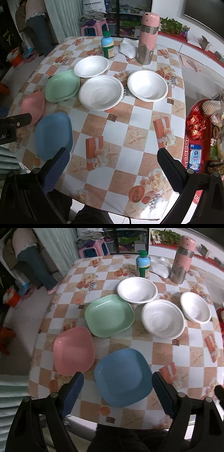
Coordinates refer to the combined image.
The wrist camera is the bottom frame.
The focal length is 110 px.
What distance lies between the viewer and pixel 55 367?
31.5 centimetres

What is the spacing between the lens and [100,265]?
47.8 centimetres

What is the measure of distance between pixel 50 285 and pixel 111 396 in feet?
5.788

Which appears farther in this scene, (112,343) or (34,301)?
(34,301)

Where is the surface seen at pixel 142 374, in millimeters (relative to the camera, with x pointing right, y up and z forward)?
(83, -96, 272)

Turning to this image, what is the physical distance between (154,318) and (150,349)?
0.106 m

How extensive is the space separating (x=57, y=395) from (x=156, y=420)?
1.024ft

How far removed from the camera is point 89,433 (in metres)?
0.700

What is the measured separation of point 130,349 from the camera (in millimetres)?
293

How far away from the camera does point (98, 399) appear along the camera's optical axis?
11.15 inches

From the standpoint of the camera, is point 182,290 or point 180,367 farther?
point 182,290

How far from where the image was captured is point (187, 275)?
377 mm

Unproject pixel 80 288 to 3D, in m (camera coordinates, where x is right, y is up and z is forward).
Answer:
(-0.148, 0.241, 0.436)

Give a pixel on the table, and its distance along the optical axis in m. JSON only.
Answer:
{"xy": [168, 352], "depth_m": 0.293}

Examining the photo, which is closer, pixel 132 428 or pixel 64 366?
pixel 132 428

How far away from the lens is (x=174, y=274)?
0.335 meters

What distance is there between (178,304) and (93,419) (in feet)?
1.666

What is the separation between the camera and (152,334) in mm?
271
